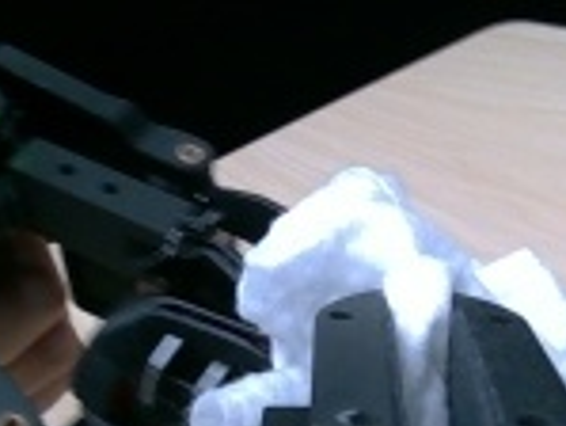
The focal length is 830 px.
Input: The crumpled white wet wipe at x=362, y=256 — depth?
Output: Close to 4.5in.
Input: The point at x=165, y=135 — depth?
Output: Close to 7.1in.
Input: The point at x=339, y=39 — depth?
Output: Close to 38.2in.
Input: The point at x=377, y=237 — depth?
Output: Close to 4.6in.
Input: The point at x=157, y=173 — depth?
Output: Close to 7.0in.
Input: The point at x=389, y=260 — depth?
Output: Close to 4.5in.
